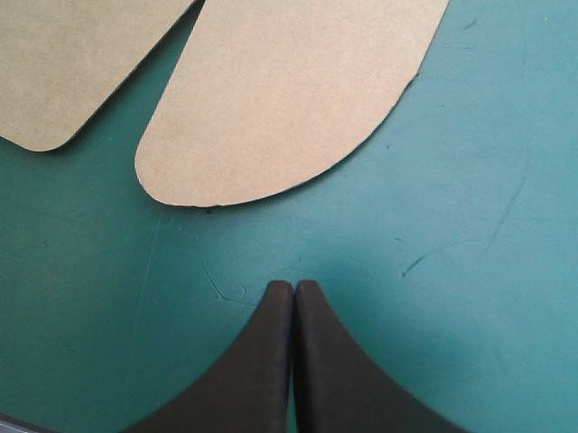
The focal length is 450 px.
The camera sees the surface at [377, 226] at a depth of 177 mm.
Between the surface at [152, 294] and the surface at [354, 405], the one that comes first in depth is the surface at [354, 405].
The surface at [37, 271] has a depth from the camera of 195 mm.
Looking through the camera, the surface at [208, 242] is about 186 mm away.
